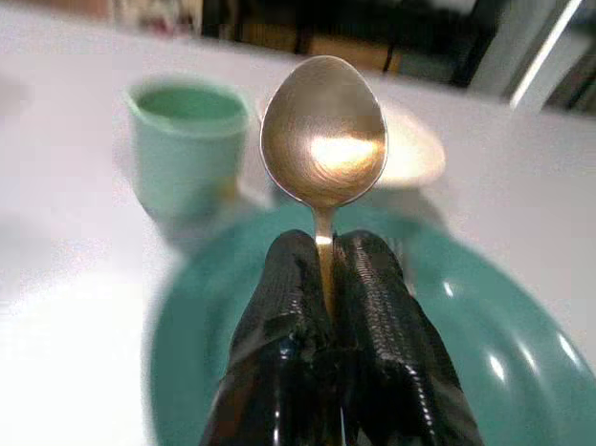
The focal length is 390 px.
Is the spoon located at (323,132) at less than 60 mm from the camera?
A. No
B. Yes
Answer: A
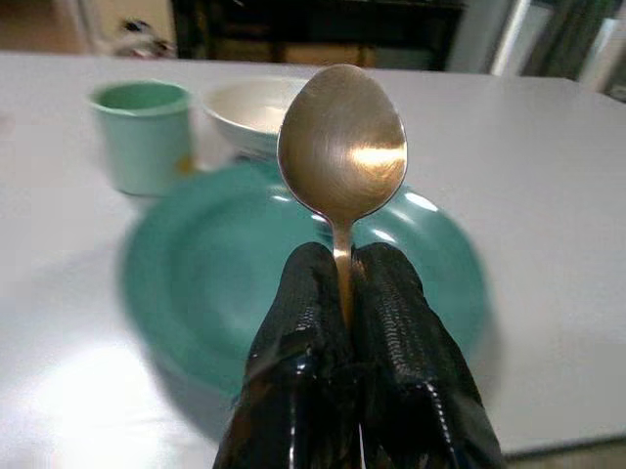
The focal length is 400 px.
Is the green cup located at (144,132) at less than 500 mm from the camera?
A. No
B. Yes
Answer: B
